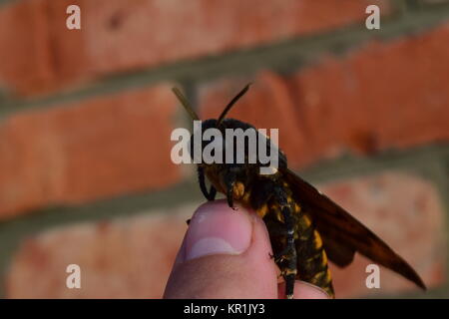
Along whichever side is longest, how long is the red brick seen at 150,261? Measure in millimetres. ~225 millimetres
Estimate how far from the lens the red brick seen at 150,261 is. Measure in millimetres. ~539 millimetres
